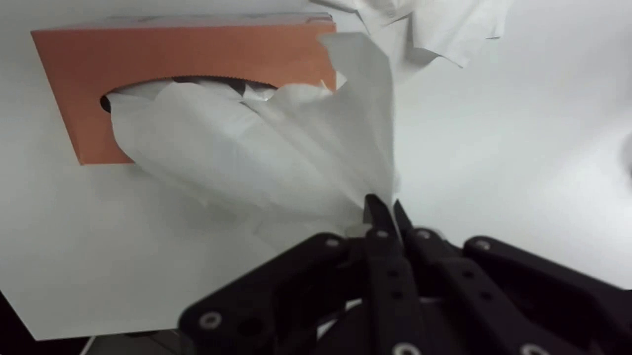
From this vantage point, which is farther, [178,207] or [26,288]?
[26,288]

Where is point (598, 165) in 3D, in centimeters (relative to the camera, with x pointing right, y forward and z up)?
(37.9, 49.0, 1.8)

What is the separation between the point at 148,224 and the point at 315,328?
0.469m

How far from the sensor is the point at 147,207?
0.503m

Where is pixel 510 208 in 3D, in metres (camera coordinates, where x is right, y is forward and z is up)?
(0.276, 0.520, -0.042)

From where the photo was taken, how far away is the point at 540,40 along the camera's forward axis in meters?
0.410

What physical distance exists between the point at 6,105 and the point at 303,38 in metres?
0.390

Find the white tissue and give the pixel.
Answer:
(231, 143)

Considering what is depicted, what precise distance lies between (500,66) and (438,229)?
23.8cm

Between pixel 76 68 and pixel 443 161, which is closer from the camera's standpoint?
pixel 76 68

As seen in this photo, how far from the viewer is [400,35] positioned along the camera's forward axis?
0.401m

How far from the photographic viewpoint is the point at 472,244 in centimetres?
12.1

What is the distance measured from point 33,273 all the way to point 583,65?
80.8 centimetres

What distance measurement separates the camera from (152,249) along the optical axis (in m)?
0.538

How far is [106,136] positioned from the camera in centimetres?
31.7

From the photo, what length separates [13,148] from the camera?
1.501 ft

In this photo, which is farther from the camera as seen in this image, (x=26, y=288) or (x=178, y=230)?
(x=26, y=288)

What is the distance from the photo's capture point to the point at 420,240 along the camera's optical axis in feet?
0.407
